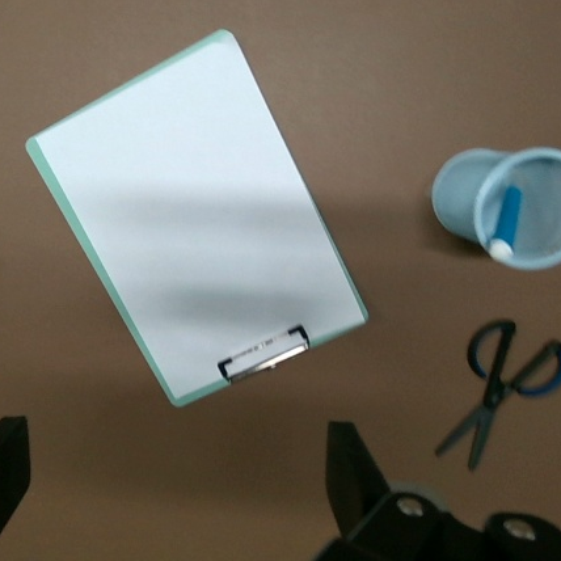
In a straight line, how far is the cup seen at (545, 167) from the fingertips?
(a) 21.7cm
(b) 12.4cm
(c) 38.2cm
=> c
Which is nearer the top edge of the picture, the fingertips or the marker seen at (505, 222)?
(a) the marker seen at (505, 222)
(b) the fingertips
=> a
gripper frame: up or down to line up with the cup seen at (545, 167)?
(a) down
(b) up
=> b
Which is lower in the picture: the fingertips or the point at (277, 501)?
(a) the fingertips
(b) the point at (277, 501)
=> b
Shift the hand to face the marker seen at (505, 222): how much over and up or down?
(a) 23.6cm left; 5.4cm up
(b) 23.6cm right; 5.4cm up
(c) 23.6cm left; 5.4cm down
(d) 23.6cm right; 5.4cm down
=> b
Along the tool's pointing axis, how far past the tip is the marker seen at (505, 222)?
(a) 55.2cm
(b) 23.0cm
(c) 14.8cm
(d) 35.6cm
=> b
